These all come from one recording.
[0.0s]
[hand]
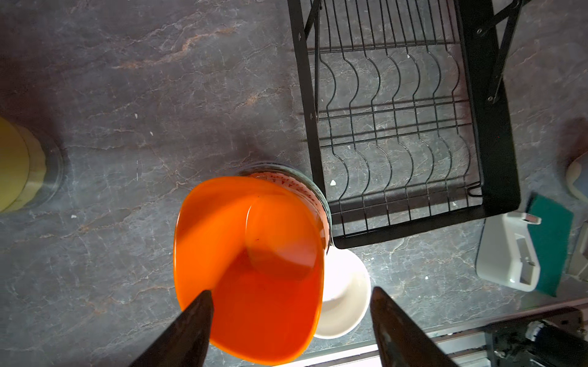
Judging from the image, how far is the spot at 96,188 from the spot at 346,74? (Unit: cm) 38.0 centimeters
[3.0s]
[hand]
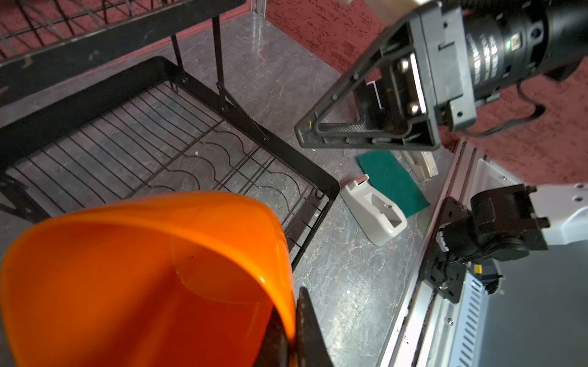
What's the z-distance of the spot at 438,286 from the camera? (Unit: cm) 35.4 centimeters
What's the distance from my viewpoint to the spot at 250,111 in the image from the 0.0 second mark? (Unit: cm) 30.3 centimeters
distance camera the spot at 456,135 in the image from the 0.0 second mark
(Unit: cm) 34.0 centimeters
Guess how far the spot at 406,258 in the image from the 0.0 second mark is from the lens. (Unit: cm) 33.5 centimeters
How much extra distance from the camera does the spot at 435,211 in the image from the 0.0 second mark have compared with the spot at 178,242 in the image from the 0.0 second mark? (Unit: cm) 18.5 centimeters
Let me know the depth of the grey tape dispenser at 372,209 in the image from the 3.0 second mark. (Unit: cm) 35.6 centimeters
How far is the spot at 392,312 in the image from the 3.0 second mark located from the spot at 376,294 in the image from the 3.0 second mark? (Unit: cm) 3.3 centimeters
